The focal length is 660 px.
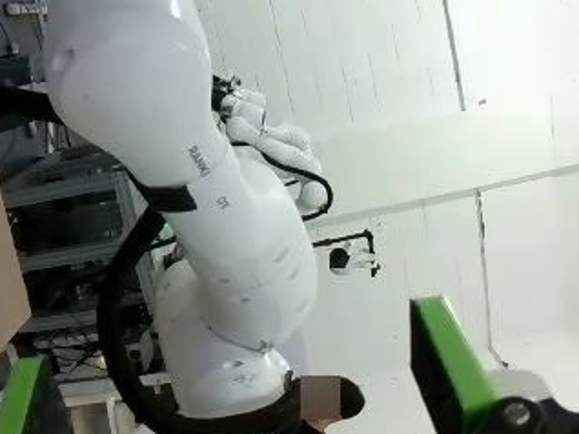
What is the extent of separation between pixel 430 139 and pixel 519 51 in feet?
2.462

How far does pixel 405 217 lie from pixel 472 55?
104.1 cm

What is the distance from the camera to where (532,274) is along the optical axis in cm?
400.5

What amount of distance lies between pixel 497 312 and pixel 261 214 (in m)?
3.926

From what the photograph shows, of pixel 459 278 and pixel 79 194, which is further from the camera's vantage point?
pixel 459 278

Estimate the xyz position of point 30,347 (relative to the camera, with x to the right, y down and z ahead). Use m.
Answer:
(-1.095, 0.578, 2.651)

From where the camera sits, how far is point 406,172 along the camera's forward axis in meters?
3.892

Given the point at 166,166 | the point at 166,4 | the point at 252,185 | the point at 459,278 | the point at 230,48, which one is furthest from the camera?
the point at 459,278

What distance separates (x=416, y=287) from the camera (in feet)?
13.324

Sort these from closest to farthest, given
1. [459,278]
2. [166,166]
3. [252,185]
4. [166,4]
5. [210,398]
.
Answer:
[166,4] < [166,166] < [252,185] < [210,398] < [459,278]

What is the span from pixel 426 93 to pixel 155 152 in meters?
3.580

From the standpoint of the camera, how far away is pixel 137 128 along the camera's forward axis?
346 mm

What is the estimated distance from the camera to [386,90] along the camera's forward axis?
3.772m

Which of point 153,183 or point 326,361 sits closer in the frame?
point 153,183

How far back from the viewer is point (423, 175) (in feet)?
12.772

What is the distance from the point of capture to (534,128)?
3.786 metres

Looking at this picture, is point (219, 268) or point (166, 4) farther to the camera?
point (219, 268)

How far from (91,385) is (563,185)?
2.934 metres

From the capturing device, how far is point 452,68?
12.200 feet

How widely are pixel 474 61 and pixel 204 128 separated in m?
3.617

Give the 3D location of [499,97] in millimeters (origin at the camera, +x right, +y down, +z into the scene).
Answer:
(1256, -680, 3746)

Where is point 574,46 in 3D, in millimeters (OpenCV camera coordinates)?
(1734, -974, 3637)

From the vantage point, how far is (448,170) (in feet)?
12.723
